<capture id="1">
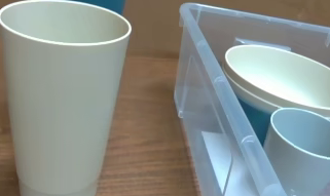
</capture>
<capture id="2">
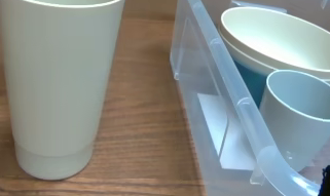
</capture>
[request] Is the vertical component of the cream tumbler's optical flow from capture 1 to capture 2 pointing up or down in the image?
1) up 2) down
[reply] 1
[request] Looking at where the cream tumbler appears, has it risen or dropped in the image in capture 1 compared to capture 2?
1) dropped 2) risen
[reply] 1
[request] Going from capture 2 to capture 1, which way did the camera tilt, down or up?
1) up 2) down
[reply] 1
